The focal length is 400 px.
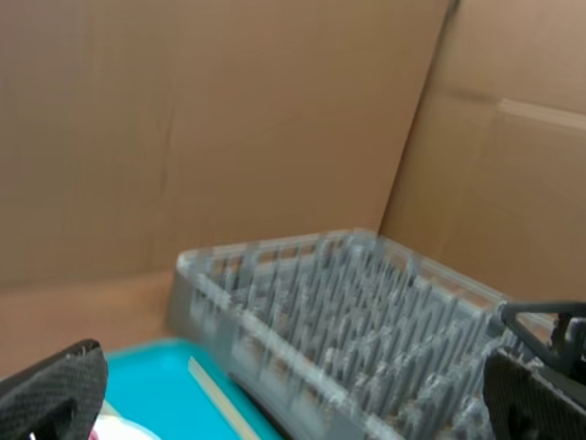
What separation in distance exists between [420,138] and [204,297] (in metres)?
0.78

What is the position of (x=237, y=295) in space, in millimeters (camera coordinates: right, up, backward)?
(-90, -122, -644)

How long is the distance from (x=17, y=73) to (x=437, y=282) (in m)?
0.77

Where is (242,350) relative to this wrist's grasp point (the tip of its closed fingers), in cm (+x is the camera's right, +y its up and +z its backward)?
(-6.0, -12.2, -37.9)

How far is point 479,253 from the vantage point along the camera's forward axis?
0.96 meters

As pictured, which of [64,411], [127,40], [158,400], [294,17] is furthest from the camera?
[294,17]

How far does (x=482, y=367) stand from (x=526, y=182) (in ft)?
1.52

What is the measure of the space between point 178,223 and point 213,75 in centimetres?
26.1

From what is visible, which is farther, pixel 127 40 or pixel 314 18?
pixel 314 18

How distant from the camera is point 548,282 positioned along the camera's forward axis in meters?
0.85

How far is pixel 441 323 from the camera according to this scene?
75.0cm

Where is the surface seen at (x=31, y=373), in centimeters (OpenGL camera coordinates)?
(-4.8, -2.8, -7.3)

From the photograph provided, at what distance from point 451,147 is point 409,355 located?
0.61 m

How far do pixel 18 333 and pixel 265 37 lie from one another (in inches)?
22.71

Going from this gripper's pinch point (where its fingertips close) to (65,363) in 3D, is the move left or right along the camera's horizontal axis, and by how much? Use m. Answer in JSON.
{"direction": "left", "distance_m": 0.046}

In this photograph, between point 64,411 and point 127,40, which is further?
point 127,40

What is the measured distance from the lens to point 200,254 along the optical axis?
1.961 feet

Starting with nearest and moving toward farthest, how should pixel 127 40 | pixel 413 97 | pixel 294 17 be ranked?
1. pixel 127 40
2. pixel 294 17
3. pixel 413 97

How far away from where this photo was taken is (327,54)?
0.78 m

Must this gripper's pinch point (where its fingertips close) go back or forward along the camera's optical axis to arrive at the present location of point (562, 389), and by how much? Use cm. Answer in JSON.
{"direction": "back", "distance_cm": 2.5}

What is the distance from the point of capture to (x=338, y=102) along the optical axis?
0.84 metres

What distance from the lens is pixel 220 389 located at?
47.4 centimetres

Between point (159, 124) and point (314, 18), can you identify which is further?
point (314, 18)

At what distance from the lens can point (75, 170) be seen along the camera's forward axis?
1.877ft

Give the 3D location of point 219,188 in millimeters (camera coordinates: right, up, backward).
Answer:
(-137, 58, -738)

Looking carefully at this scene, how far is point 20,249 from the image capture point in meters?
0.57

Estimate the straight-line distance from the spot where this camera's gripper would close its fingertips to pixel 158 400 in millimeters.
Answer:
418
